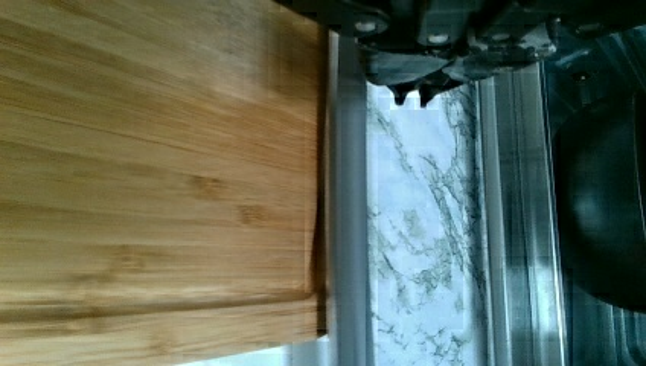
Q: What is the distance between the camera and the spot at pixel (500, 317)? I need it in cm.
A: 31.7 cm
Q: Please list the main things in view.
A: Wooden board, marbled surface, metal edges, dark round object, black gripper
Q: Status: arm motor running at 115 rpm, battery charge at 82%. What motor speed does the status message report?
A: 115 rpm
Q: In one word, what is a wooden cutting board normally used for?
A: Chopping
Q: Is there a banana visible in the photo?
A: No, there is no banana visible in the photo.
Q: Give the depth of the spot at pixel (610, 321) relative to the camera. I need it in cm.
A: 43.8 cm
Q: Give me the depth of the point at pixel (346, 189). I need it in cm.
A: 17.6 cm
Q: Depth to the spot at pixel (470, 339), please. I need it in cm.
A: 30.9 cm
